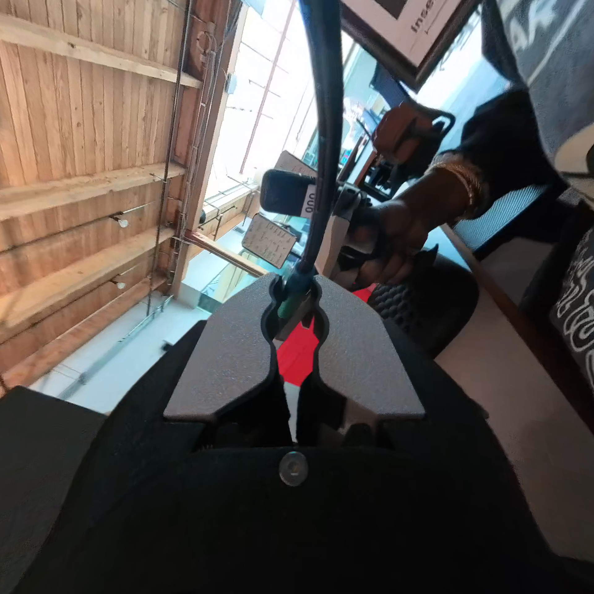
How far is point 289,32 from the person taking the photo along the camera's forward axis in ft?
13.53

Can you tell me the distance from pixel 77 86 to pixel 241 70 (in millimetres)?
2703

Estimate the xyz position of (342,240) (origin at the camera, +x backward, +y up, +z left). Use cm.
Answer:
(-18.2, 4.1, -3.3)

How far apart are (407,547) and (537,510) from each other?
12.3cm

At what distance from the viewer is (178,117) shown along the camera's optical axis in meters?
3.86

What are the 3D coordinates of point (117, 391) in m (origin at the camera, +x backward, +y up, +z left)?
(-4.245, -1.615, 3.064)

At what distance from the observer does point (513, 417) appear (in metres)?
0.14

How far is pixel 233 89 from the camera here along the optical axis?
12.190ft

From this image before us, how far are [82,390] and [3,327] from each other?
191.0cm

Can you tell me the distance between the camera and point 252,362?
77 mm

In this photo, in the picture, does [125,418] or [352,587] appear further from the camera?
[125,418]

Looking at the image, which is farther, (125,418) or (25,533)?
(25,533)

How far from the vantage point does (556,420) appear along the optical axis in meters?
0.12

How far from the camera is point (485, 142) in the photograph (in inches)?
9.30

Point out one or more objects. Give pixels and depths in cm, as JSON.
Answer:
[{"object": "dark sleeve", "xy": [501, 128], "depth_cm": 22.7}]

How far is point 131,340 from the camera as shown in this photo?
194.36 inches

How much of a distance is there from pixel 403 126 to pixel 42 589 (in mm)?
2179

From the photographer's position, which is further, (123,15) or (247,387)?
(123,15)
